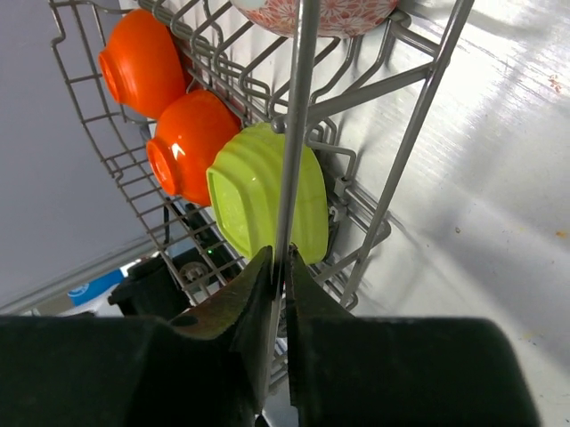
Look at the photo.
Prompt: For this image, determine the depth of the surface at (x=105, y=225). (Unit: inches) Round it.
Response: The depth is 29 inches.

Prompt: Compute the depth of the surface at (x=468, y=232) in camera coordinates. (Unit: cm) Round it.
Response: It's 16 centimeters away.

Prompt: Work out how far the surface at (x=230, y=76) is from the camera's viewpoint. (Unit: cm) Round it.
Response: Somewhere near 26 centimeters.

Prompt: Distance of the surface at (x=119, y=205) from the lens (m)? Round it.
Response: Roughly 0.73 meters from the viewpoint.

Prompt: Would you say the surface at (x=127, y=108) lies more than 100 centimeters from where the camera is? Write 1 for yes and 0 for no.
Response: 0

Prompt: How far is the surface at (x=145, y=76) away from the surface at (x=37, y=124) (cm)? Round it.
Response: approx 34 centimeters

